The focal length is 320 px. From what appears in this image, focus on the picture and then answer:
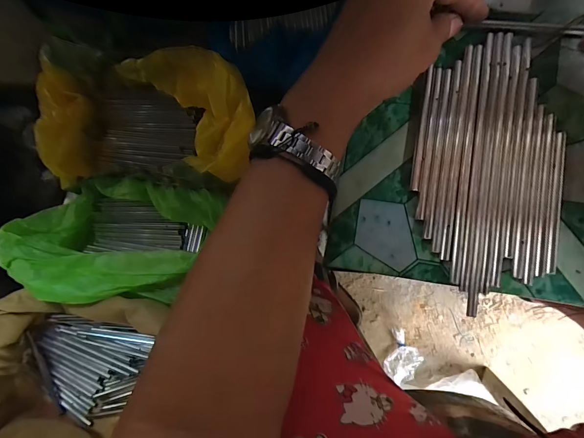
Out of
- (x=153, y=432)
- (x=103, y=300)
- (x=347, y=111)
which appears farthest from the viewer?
(x=103, y=300)

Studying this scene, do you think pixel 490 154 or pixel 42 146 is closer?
pixel 490 154

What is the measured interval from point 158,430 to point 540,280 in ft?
0.823

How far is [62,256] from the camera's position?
368 millimetres

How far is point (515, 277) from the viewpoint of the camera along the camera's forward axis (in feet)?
0.720

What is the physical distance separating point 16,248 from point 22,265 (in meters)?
0.022

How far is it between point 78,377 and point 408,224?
0.433 meters

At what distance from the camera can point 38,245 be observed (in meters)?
0.379

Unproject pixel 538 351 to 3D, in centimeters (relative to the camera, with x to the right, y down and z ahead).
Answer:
(57.7, 30.9, 74.8)

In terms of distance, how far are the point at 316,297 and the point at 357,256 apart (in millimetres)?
78

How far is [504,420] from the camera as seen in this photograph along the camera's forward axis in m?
0.396

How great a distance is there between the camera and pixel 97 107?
17.67 inches

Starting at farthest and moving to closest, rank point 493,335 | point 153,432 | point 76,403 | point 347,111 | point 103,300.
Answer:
point 493,335 → point 76,403 → point 103,300 → point 347,111 → point 153,432

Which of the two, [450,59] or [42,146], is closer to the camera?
[450,59]

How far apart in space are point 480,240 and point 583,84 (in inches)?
5.26

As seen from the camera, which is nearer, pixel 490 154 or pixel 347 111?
pixel 347 111

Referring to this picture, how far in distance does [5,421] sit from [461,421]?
548 mm

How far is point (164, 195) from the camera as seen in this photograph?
387 millimetres

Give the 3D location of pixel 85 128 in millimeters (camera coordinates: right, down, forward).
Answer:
(-285, -125, 442)

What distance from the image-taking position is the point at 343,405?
10.25 inches

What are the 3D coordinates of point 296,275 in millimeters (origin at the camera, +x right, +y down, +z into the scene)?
(3, 36, 200)

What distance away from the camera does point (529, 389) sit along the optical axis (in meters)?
0.739

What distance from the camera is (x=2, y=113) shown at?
2.664 feet
